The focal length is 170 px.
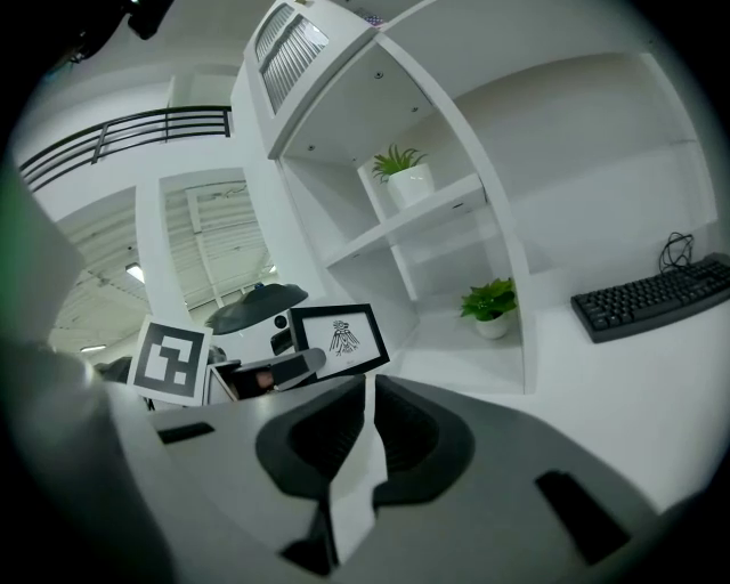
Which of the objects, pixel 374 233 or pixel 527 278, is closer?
pixel 527 278

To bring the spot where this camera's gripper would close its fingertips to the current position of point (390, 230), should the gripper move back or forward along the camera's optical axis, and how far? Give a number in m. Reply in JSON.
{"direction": "forward", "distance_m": 0.095}

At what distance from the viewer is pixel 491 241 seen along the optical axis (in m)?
0.377

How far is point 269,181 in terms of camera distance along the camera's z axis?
3.177ft

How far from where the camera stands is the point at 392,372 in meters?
0.330

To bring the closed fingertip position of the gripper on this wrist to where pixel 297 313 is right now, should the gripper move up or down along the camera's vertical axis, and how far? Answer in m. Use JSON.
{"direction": "up", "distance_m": 0.024}

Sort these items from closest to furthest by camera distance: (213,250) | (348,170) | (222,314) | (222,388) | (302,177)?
(222,388) → (302,177) → (348,170) → (222,314) → (213,250)

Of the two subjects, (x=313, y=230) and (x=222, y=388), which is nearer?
(x=222, y=388)

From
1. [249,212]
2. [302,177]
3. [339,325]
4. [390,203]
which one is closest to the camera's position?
[339,325]

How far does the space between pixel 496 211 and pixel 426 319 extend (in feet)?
1.257

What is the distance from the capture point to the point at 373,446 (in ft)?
0.603

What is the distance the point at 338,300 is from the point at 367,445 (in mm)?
235

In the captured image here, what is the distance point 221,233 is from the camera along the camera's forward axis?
248.4 centimetres

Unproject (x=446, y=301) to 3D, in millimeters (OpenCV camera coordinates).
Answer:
(223, 27, 460)

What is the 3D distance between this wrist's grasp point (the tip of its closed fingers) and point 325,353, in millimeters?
129

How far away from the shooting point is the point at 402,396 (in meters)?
0.076

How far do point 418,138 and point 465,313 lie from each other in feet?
1.454

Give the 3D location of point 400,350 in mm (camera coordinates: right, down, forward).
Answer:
(79, 139, 391)

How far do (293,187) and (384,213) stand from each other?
29.0 cm

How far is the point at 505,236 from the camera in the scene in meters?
0.128

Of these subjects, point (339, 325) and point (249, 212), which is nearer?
point (339, 325)

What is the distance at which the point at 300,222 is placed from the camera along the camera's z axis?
29.7 centimetres

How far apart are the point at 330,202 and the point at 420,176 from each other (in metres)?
0.222

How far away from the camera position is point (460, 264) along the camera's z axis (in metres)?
0.452

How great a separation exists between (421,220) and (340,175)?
29.1cm

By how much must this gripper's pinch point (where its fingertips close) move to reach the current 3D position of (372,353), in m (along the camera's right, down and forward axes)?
(0.015, 0.046, 0.165)

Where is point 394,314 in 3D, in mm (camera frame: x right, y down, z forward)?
(65, 54, 415)
